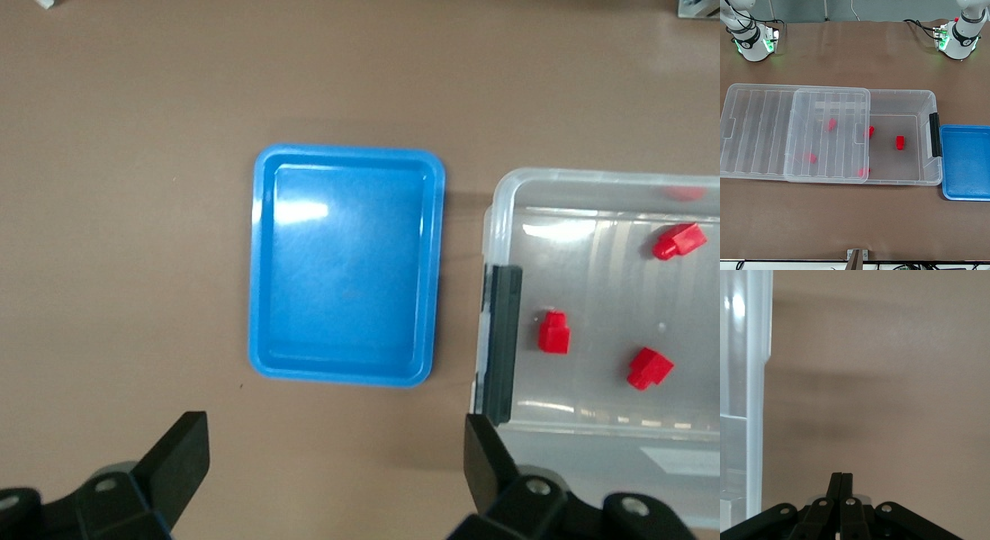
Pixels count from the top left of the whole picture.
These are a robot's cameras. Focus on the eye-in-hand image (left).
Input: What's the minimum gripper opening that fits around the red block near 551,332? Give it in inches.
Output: 1.7 in
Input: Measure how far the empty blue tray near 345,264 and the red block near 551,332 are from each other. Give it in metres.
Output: 0.304 m
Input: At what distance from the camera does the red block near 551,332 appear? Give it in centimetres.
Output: 60.1 cm
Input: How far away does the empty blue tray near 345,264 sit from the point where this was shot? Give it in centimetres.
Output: 64.0 cm
